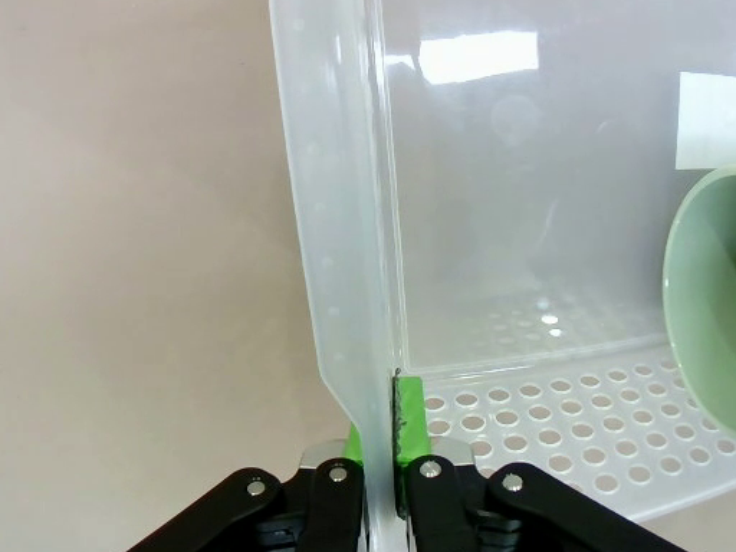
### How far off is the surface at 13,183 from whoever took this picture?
Approx. 19.4 centimetres

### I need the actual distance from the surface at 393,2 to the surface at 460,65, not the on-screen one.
Approx. 3.3 centimetres

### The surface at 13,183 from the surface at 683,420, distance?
Approx. 30.2 centimetres

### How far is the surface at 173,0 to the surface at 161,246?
Approx. 9.7 centimetres

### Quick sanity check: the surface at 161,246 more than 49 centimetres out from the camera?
Nope

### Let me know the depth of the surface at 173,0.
Approx. 16.2 centimetres

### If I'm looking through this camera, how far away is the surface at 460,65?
Approx. 17.3 centimetres

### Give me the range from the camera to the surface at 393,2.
Approx. 16.3 centimetres

